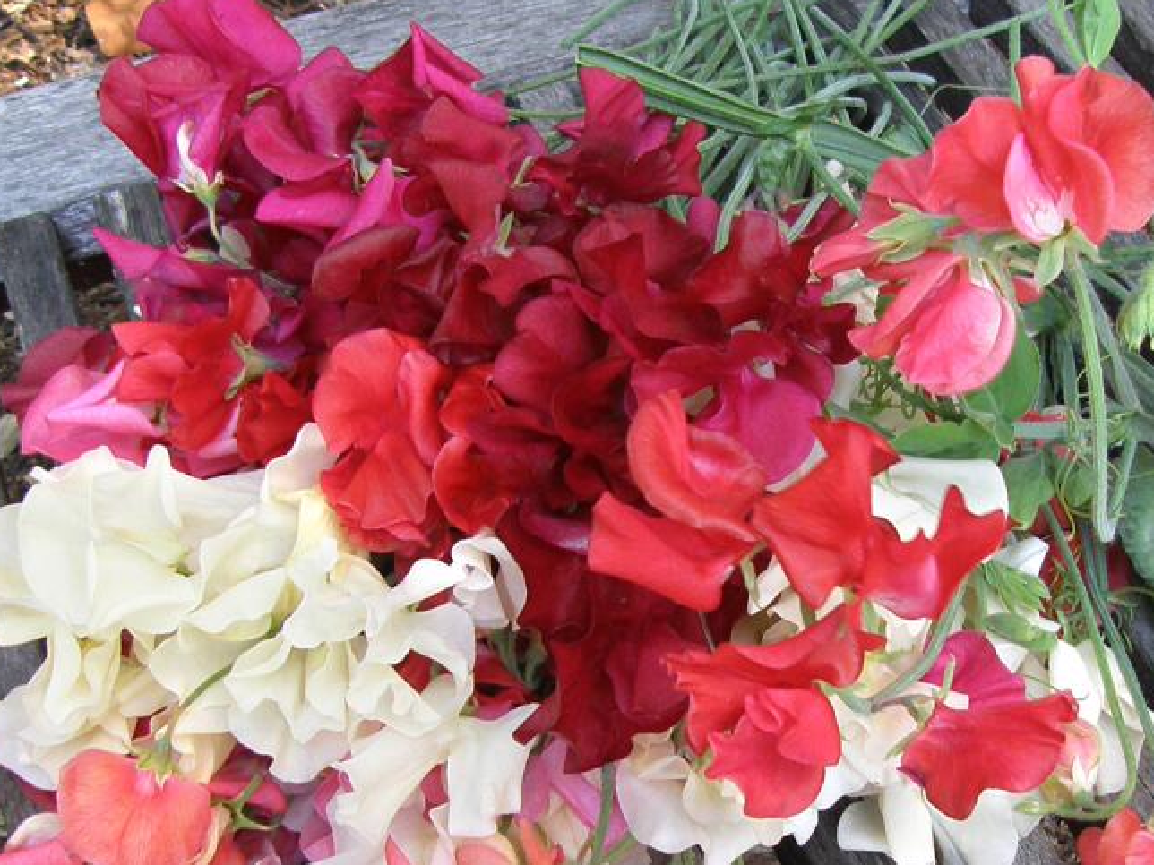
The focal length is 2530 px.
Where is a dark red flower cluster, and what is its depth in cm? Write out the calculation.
Position in the image: (436, 321)
Edge pixels: (101, 108), (785, 475)
Apparent span = sqrt((785 - 101)**2 + (475 - 108)**2) = 776 px
Physical span ~ 16.1 cm
Distance from the camera = focal length * physical span / apparent span = 2530 * 16.1 / 776 = 52.5 cm
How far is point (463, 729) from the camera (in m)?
0.52
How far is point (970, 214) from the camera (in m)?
0.47
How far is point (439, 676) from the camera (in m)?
0.52
